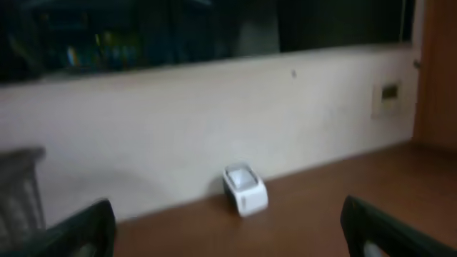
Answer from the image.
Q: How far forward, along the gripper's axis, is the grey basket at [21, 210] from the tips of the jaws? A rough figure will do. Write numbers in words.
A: one hundred fifty-nine millimetres
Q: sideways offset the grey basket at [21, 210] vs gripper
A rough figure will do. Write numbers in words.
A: left: two hundred eighty-two millimetres
